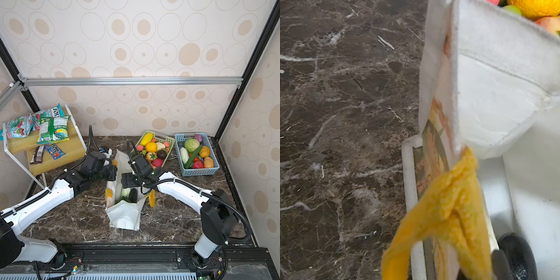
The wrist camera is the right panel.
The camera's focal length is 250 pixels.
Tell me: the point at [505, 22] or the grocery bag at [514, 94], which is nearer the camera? The point at [505, 22].
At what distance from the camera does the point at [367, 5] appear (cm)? 36.0 centimetres.
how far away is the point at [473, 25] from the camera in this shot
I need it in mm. 102 millimetres.
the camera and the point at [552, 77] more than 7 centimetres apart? Yes.
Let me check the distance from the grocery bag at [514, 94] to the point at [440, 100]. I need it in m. 0.059 metres.
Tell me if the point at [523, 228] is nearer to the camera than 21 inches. Yes.
